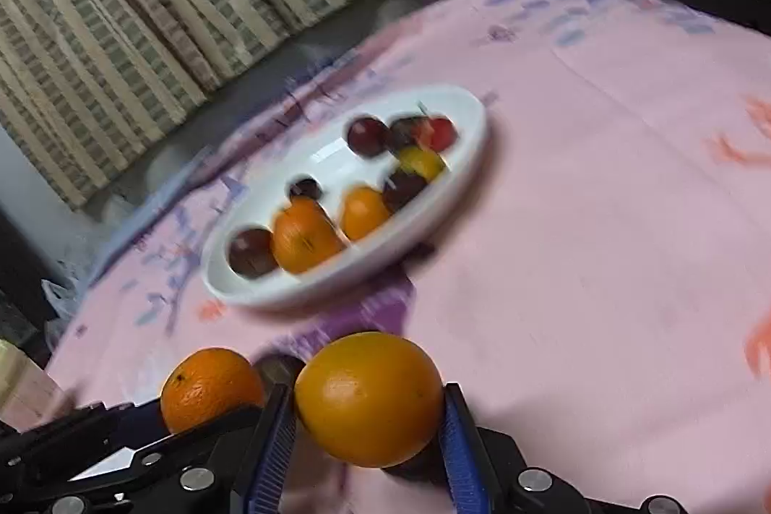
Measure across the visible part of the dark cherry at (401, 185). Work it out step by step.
Actual span ≈ 2.5 cm
Edges: (383, 201), (417, 173)
Span in pixels = √((417 - 383)² + (201 - 173)²) = 44 px
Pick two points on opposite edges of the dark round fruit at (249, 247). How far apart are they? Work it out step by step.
Actual span ≈ 3.7 cm
Edges: (246, 229), (255, 277)
Span in pixels = √((255 - 246)² + (277 - 229)²) = 49 px
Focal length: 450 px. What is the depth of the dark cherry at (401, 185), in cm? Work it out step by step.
Distance from the camera = focal length · actual span / span in pixels = 450 · 2.5 / 44 = 25.6 cm
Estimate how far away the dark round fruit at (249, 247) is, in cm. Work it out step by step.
Distance from the camera = focal length · actual span / span in pixels = 450 · 3.7 / 49 = 34.0 cm
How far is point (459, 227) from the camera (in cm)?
26.0
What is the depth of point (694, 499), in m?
0.096
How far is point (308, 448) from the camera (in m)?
0.207
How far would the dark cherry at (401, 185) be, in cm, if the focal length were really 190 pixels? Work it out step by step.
Distance from the camera = focal length · actual span / span in pixels = 190 · 2.5 / 44 = 10.8 cm
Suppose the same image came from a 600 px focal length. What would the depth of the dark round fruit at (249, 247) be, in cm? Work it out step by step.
Distance from the camera = focal length · actual span / span in pixels = 600 · 3.7 / 49 = 45.3 cm
